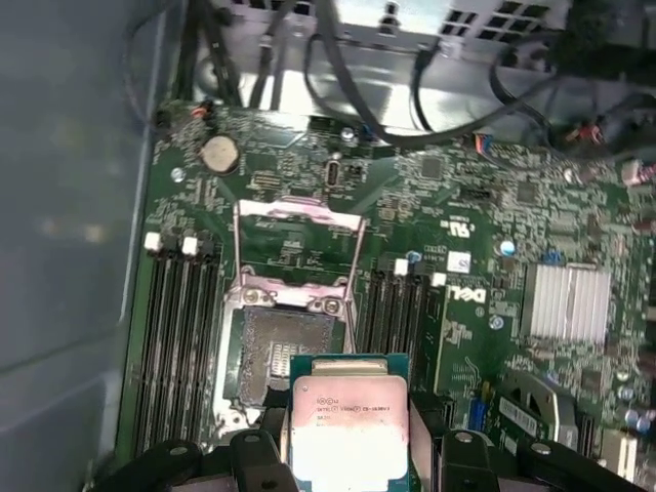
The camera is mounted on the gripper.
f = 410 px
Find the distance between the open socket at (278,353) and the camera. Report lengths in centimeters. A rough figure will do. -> Around 23 cm.
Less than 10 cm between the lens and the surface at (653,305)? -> No.
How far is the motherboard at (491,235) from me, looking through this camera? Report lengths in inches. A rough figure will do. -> 10 in, roughly.
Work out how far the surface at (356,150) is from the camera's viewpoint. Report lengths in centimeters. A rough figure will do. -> The camera is 24 cm from the surface at (356,150).
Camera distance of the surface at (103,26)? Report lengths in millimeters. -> About 180 mm.
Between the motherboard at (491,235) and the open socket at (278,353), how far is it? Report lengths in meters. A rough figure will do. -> Approximately 0.14 m.
